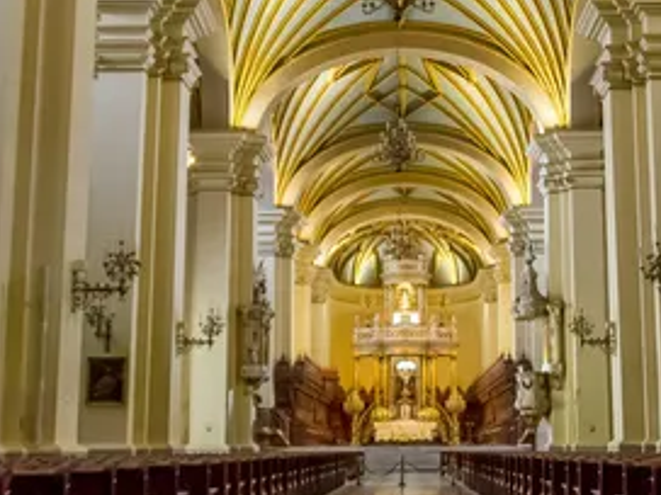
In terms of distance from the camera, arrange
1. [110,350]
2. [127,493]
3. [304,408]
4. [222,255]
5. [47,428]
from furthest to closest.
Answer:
[304,408], [222,255], [110,350], [47,428], [127,493]

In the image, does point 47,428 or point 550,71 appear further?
point 550,71

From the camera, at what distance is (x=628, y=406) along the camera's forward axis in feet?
44.9

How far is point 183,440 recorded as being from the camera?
17070 millimetres

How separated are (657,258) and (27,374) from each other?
5997 mm

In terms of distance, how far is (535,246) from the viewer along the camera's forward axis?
27.2 m

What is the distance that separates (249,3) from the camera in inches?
820

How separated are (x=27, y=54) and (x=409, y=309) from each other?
34.1 metres

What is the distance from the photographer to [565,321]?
18995 millimetres

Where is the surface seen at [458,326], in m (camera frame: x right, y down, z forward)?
(4.74, 2.92, 43.94)

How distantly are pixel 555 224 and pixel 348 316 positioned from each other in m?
24.9

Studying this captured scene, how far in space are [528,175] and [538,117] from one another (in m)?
7.00

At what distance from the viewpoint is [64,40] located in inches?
386

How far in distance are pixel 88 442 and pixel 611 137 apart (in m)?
7.13

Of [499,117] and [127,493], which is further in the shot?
[499,117]

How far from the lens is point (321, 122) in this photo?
29.4 meters

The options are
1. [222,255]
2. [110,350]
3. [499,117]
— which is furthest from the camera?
[499,117]

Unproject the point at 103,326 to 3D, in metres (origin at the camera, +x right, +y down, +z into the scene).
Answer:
(-2.35, 0.81, 12.58)

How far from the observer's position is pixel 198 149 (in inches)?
799

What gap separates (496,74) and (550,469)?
1297 cm

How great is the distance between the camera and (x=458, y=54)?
2342cm

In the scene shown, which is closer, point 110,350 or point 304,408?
point 110,350

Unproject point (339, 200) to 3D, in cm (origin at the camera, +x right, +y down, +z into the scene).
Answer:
(27, -143, 3572)
